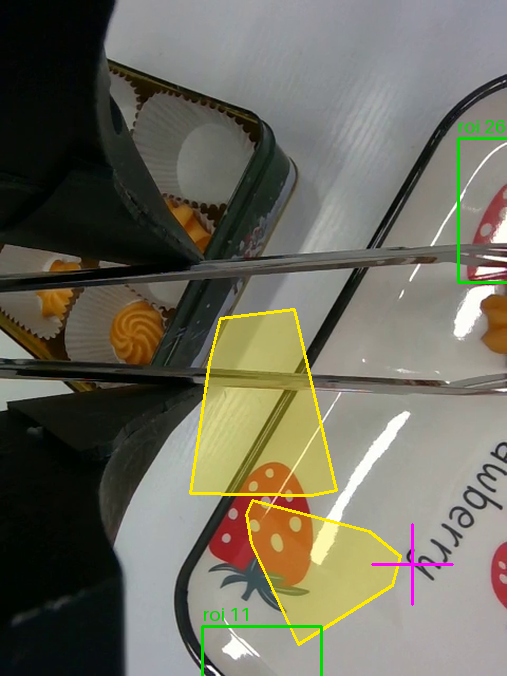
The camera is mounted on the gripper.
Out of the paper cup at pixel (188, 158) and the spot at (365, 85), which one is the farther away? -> Ranking the paper cup at pixel (188, 158) and the spot at (365, 85) by depth, the farther comes out as the paper cup at pixel (188, 158).
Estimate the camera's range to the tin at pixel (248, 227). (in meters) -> The tin at pixel (248, 227) appears at a camera distance of 0.214 meters.
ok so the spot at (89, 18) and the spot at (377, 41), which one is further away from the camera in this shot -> Of the two, the spot at (89, 18) and the spot at (377, 41), the farther is the spot at (377, 41).
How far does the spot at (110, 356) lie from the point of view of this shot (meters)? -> In this image, the depth of the spot at (110, 356) is roughly 0.272 meters.
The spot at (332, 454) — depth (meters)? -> The spot at (332, 454) sits 0.224 meters from the camera.
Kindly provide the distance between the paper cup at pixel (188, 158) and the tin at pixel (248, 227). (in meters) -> The Euclidean distance from the paper cup at pixel (188, 158) to the tin at pixel (248, 227) measures 0.077 meters.
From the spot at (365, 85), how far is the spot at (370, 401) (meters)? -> The distance separating the spot at (365, 85) and the spot at (370, 401) is roughly 0.167 meters.
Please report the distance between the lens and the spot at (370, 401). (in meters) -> The depth of the spot at (370, 401) is 0.216 meters.
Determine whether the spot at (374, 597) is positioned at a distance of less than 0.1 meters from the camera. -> no
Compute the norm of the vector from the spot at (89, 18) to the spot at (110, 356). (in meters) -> The actual distance between the spot at (89, 18) and the spot at (110, 356) is close to 0.251 meters.
